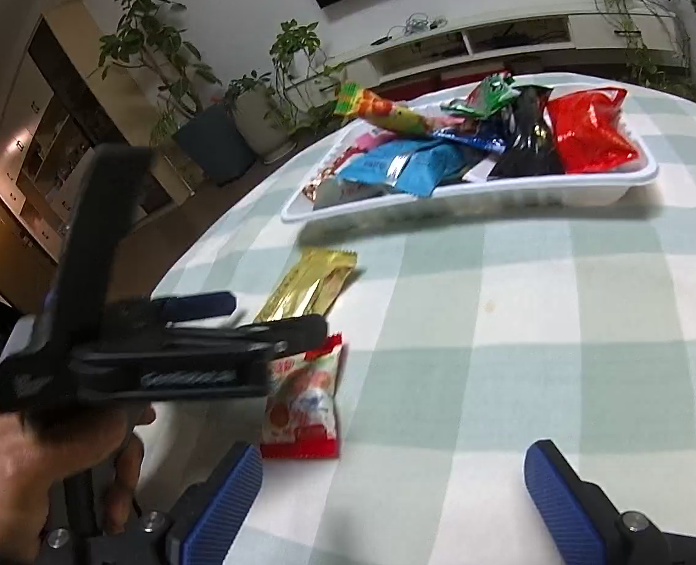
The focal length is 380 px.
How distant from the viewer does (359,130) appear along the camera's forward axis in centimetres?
39.9

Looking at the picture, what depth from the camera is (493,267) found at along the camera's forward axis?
0.19 meters

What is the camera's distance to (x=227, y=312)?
0.864 ft

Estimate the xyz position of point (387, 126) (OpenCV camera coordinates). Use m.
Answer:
(0.028, -0.122, 0.273)

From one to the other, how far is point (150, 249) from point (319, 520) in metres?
2.65

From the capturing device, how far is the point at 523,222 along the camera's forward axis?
20.4cm

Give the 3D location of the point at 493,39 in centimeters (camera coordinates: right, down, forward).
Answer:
(65.9, -125.2, 148.0)

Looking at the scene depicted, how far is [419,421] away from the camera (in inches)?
5.90

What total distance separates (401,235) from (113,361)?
190 mm

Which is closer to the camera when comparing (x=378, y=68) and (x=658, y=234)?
(x=658, y=234)

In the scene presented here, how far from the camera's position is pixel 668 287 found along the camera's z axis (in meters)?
0.13

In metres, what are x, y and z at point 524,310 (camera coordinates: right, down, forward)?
(0.083, 0.011, 0.163)

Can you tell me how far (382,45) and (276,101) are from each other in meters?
0.69

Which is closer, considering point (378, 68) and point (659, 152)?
point (659, 152)

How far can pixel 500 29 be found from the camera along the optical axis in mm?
1455

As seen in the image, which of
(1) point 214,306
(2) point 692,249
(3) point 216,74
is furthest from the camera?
(3) point 216,74

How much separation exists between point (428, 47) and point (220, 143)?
134.2cm

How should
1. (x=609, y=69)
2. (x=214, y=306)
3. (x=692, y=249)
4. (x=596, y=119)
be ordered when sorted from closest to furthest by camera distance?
1. (x=692, y=249)
2. (x=596, y=119)
3. (x=214, y=306)
4. (x=609, y=69)

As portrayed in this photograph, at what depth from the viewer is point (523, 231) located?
199 millimetres

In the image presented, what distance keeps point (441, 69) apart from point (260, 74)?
105.8 centimetres

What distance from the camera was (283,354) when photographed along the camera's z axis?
0.18 m

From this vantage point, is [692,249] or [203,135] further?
[203,135]

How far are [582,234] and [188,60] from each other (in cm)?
259.0
